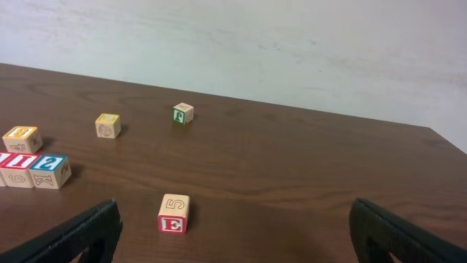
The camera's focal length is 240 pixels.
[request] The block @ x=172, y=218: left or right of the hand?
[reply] left
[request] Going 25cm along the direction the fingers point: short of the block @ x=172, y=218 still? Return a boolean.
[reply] false
